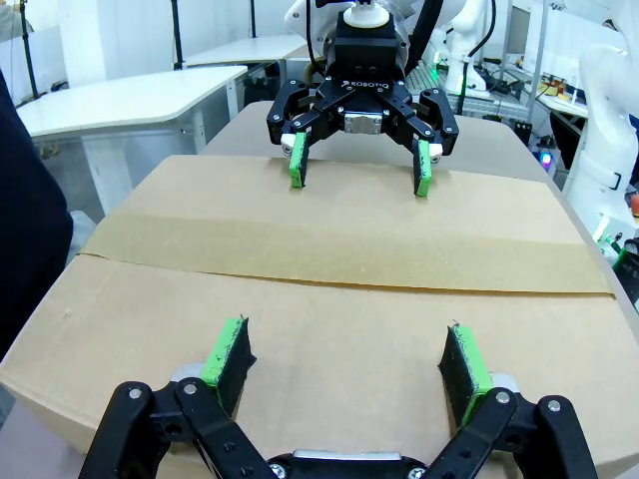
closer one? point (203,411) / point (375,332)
Point (203,411)

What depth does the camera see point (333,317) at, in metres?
0.164 meters

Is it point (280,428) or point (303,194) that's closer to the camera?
Point (280,428)

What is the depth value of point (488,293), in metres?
0.175 meters

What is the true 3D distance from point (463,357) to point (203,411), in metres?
0.084 meters

